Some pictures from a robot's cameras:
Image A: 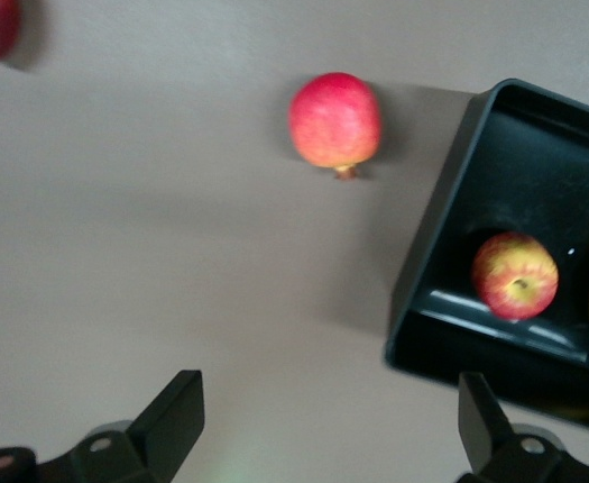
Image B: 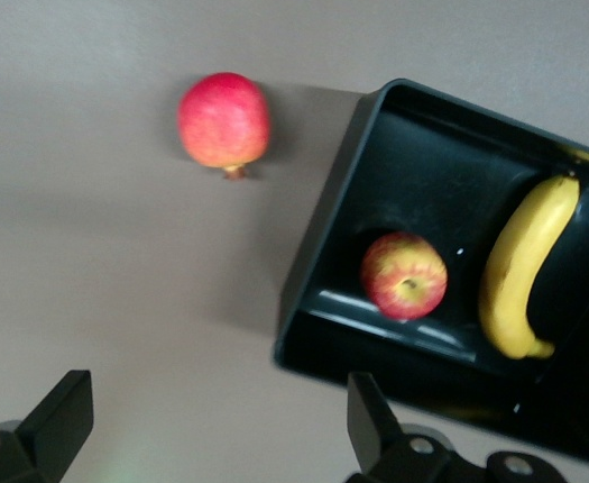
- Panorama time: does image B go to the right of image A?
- yes
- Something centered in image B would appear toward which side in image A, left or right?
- right
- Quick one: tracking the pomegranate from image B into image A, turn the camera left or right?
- right
